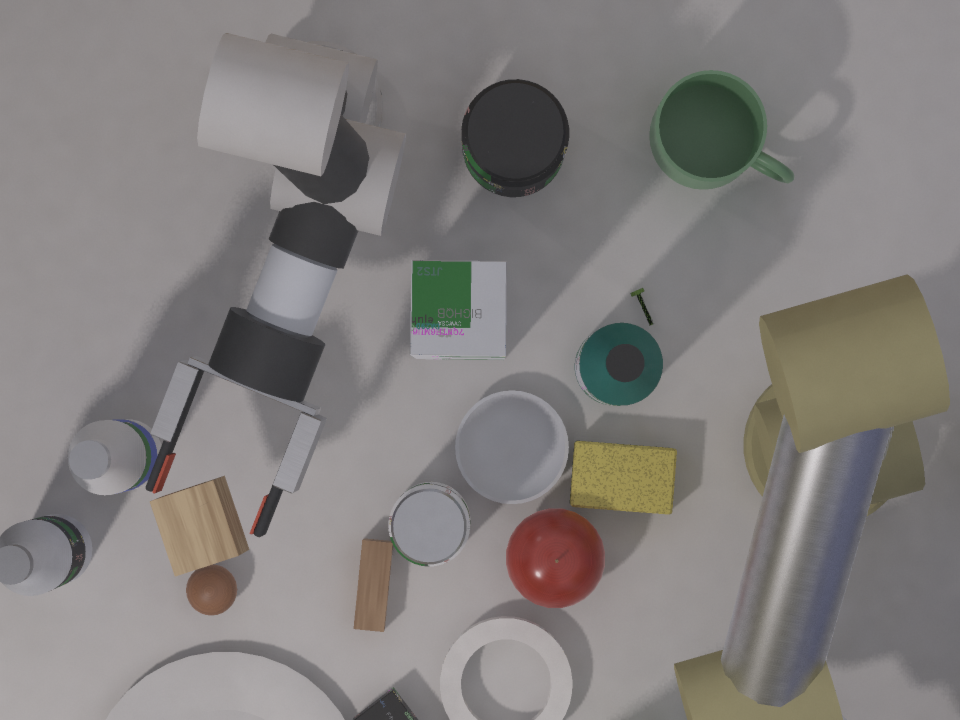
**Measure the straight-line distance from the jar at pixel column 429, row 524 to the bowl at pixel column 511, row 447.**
0.14 m

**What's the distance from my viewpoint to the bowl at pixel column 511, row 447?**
2.34 m

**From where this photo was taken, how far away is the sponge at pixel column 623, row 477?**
2.31 m

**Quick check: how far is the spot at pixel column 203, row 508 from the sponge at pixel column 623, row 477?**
0.36 m

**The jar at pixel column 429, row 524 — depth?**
2.23 m

